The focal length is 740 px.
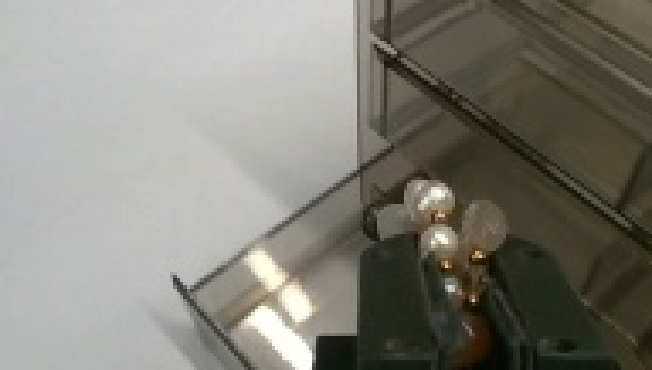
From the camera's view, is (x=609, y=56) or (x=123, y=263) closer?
(x=609, y=56)

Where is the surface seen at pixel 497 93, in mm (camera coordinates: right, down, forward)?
(38, -20, 163)

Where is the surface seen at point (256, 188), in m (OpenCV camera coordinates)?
(-0.023, 0.002, 0.255)

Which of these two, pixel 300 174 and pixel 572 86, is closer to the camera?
pixel 572 86

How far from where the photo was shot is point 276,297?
0.727 feet

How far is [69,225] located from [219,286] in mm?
73

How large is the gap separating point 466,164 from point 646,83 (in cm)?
6.1

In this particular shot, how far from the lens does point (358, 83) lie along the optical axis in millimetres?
203

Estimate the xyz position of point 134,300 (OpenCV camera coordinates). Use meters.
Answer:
(-0.058, 0.036, 0.228)

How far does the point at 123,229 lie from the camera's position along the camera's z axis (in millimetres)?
246

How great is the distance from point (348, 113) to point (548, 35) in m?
0.139

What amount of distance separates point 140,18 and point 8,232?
0.110 metres

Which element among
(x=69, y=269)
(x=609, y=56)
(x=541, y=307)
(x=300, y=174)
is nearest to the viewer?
(x=541, y=307)

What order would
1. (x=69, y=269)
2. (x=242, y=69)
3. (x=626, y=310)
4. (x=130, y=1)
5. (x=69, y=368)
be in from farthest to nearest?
(x=130, y=1) > (x=242, y=69) > (x=69, y=269) > (x=69, y=368) > (x=626, y=310)

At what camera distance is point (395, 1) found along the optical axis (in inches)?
6.91

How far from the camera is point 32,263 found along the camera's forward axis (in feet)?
0.785

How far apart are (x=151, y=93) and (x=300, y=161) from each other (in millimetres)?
67

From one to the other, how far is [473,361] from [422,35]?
100mm

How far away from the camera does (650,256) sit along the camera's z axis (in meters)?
0.147

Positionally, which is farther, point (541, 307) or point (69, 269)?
point (69, 269)

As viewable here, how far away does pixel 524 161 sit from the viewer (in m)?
0.166

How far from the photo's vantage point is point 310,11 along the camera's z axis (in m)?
0.314

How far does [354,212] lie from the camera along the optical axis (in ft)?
0.734
